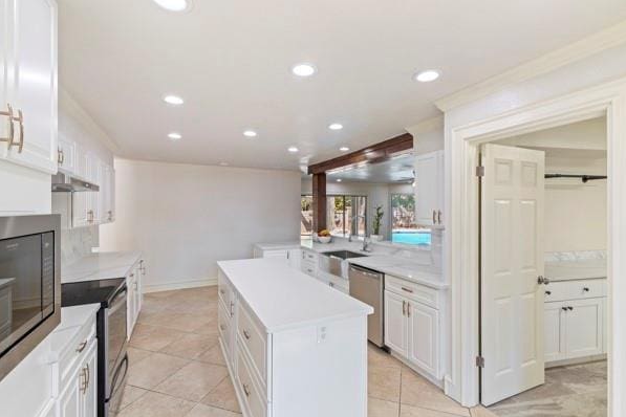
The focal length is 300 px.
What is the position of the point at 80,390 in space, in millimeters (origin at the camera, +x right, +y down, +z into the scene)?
(-1213, 948, 1545)

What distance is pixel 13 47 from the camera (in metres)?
0.89

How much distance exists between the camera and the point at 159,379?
2.67 meters

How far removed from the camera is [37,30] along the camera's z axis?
41.2 inches

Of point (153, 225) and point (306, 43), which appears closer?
point (306, 43)

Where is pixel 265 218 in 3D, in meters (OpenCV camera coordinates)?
(-1.02, 0.21, 6.38)

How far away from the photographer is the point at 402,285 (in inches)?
113

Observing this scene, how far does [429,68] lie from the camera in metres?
1.85

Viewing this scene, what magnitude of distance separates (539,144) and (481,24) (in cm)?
172

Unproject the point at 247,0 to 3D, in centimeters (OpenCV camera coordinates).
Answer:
(-27, -88, 125)

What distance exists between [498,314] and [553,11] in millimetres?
2048

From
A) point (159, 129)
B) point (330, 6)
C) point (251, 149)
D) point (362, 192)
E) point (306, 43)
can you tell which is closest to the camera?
point (330, 6)

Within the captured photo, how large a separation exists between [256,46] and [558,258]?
11.8 ft

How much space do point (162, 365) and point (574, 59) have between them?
397 cm

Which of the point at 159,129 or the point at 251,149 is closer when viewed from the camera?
the point at 159,129

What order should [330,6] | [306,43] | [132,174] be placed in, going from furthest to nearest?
1. [132,174]
2. [306,43]
3. [330,6]

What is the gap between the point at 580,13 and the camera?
1331 millimetres

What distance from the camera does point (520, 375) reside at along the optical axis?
7.97 ft

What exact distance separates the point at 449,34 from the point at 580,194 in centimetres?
290

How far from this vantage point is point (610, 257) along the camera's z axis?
1.47 meters

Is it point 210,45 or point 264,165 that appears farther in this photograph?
point 264,165

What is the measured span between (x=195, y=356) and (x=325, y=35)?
3.17 m

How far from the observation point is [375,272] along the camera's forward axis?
3175 millimetres
